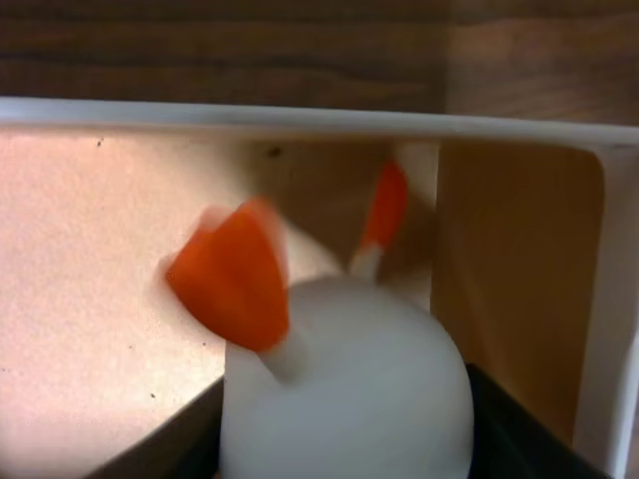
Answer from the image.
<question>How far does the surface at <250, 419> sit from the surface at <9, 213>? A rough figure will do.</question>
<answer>5 inches.</answer>
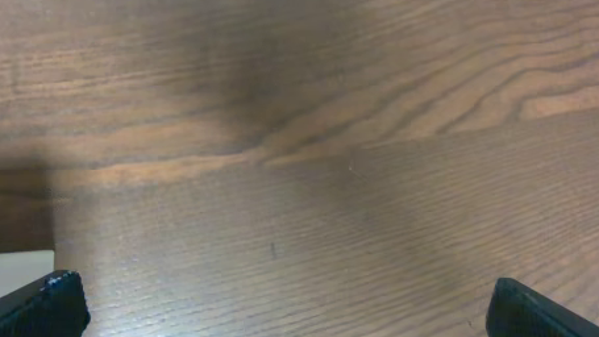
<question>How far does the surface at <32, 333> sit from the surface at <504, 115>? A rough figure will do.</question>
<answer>15 inches.</answer>
